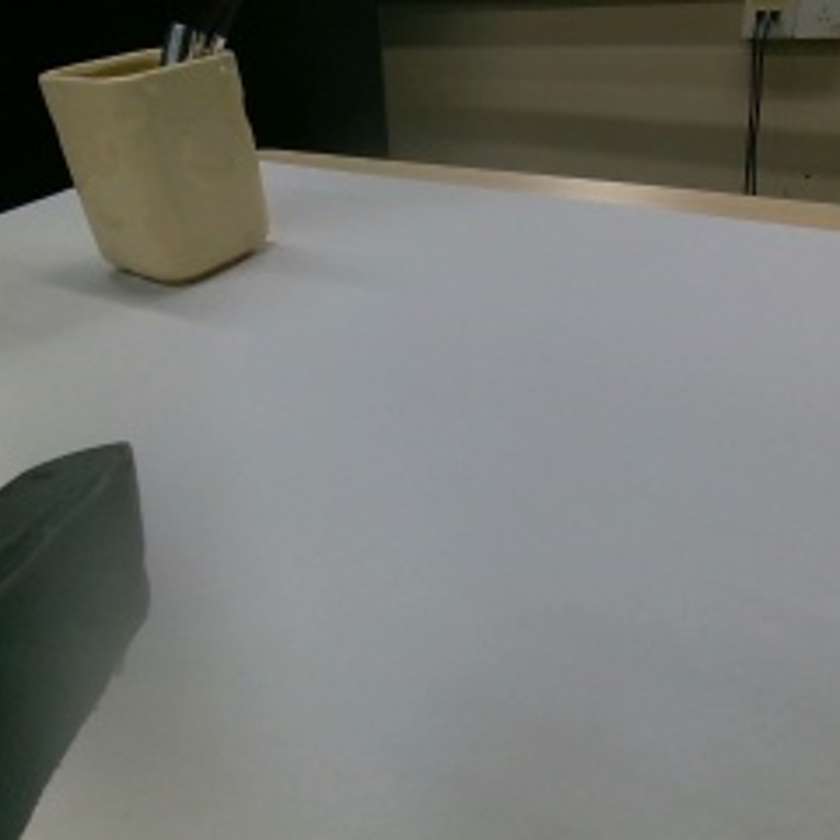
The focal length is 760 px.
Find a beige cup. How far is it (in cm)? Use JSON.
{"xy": [148, 120], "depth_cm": 36.8}
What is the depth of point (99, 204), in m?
0.406
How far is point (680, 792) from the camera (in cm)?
15.5
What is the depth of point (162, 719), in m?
0.184
